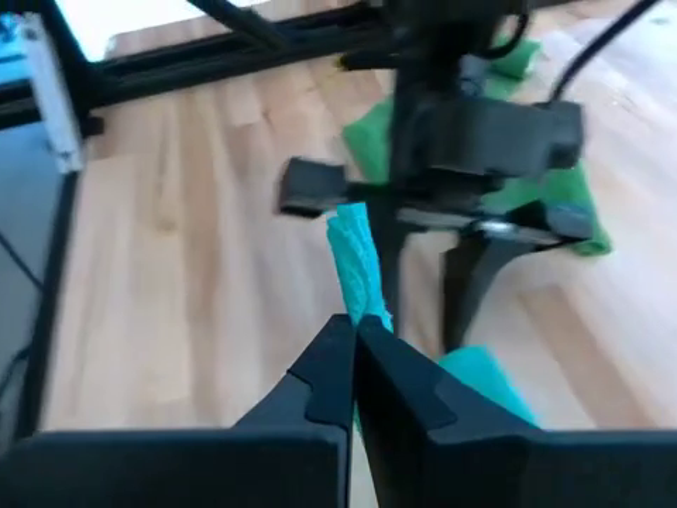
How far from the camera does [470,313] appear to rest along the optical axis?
0.260m

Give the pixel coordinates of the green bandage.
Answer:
(356,275)

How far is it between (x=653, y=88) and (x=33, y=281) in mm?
584

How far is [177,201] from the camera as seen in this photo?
392 mm

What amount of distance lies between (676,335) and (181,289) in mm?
325

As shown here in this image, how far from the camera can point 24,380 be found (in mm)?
293

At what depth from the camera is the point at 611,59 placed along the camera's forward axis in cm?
47.3

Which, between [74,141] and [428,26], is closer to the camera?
[428,26]

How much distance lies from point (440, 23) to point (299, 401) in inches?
8.61

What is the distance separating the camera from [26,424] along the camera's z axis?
274mm

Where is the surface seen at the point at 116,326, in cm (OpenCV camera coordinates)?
(-15.9, 5.2, 31.6)

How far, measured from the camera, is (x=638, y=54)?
0.477 meters

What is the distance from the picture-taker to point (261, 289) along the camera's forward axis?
1.076ft

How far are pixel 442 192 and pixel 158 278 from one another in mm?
220

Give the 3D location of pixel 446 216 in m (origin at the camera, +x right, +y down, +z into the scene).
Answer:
(0.059, -0.021, 0.257)

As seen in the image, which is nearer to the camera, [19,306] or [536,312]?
[536,312]

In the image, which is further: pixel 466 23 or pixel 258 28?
pixel 258 28

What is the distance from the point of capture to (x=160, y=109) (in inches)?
19.05
